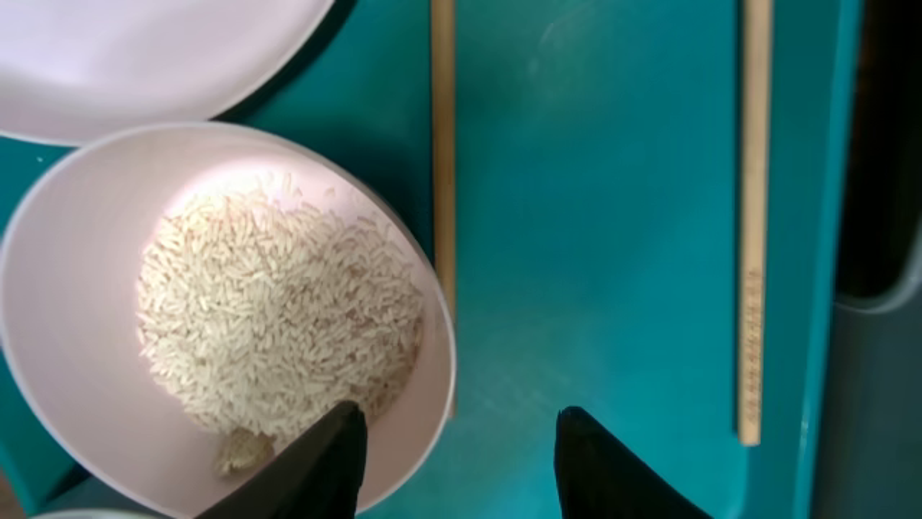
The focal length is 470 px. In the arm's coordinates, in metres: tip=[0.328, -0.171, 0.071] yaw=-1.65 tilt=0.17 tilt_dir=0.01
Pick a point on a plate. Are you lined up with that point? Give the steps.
Plate: pixel (117, 65)
Spot straight below the gripper: (460, 356)
Gap right in the picture ≈ -0.107 m
Gap up in the picture ≈ 0.076 m
Picture right, in the arm's axes = (cos(yaw), sin(yaw)) = (cos(-1.65), sin(-1.65)) = (-0.079, -0.997)
Picture up, in the arm's axes = (-sin(yaw), cos(yaw)) = (0.997, -0.079)
Move = gap right * picture right + gap up * picture up = -0.107 * (-0.079, -0.997) + 0.076 * (0.997, -0.079) = (0.084, 0.101) m
Target = tip + move = (0.328, -0.171) + (0.084, 0.101) = (0.412, -0.070) m
Distance to move = sqrt(0.084^2 + 0.101^2) = 0.131 m
Lined up (within 0.02 m)? 0.131 >= 0.02, so no
